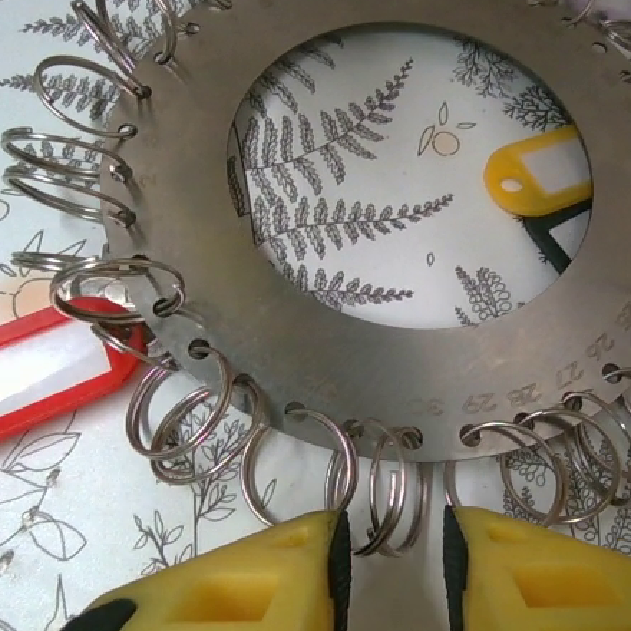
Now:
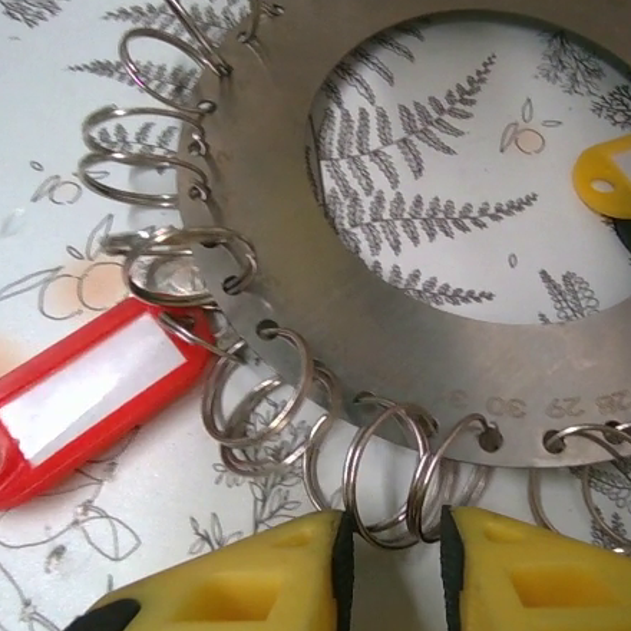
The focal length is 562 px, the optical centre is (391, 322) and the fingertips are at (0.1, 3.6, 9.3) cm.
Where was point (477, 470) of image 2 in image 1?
[400, 466]
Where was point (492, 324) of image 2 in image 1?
[411, 330]
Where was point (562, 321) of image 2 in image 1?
[477, 318]
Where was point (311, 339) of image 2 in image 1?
[240, 356]
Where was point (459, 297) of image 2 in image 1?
[381, 296]
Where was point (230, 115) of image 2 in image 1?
[150, 137]
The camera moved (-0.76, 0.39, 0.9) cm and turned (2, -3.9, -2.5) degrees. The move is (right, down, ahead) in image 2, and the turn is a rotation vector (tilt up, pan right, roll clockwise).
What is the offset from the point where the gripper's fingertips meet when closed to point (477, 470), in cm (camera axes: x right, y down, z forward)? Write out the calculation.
Match in image 1: (400, 466)
Lens distortion: small
Without the rotation = (400, 466) rotated by (-2, 3.9, 2.5) degrees = (432, 489)
Disparity in x = 432 - 477 = -45 px
Pixels from centre = 432 - 391 = 41 px
Depth = (focal length * move right - pixels from centre * move ahead) / disparity = (562 * (-0.76) - 41 * 0.9) / (-45) = (-427.12 - 36.9) / (-45) = -464.02 / (-45) = 10.3 cm
Right of the camera = (x - centre x) * depth / focal length = (477 - 391) * 10.3 / 562 = 1.6 cm
Down from the camera = (y - centre y) * depth / focal length = (470 - 322) * 10.3 / 562 = 2.7 cm
From the fingertips = (right, down, depth) - fingertips = (1.6, 2.7, 10.3) - (0.1, 3.6, 9.3) = (1.5, -0.9, 1.0) cm
Between the fingers? maybe
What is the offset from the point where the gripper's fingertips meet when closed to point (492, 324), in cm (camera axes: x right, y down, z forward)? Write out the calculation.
Match in image 1: (411, 330)
Lens distortion: small
Without the rotation = (411, 330) rotated by (-2, 3.9, 2.5) degrees = (449, 351)
Disparity in x = 449 - 492 = -43 px
Pixels from centre = 449 - 391 = 58 px
Depth = (focal length * move right - pixels from centre * move ahead) / disparity = (562 * (-0.76) - 58 * 0.9) / (-43) = (-427.12 - 52.2) / (-43) = -479.32 / (-43) = 11.1 cm
Right of the camera = (x - centre x) * depth / focal length = (492 - 391) * 11.1 / 562 = 2.0 cm
Down from the camera = (y - centre y) * depth / focal length = (324 - 322) * 11.1 / 562 = 0.0 cm
From the fingertips = (right, down, depth) - fingertips = (2.0, 0.0, 11.1) - (0.1, 3.6, 9.3) = (1.9, -3.6, 1.8) cm
Between the fingers? no
